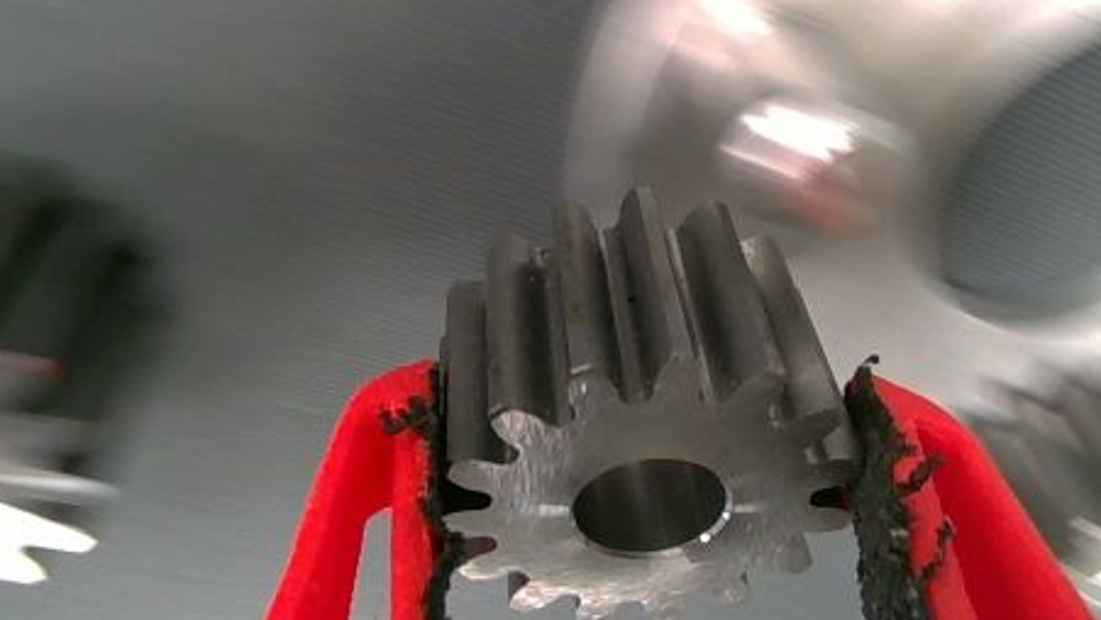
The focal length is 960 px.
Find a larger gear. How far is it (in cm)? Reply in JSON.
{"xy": [645, 406], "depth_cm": 8.0}
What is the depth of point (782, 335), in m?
0.089
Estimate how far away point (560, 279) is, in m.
0.089
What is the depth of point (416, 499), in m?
0.079
